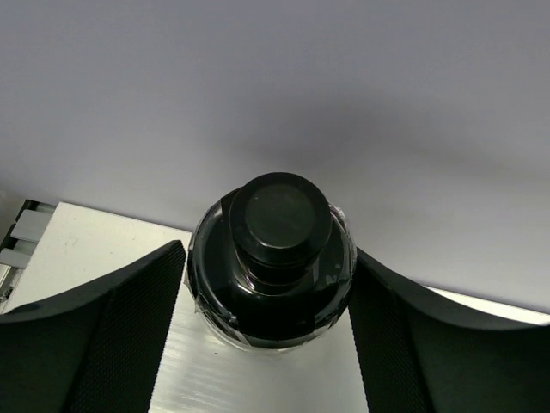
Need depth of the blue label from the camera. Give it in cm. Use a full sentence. I can't answer that: there isn't a blue label in the photo.
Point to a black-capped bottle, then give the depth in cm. column 284, row 215, 7.7 centimetres
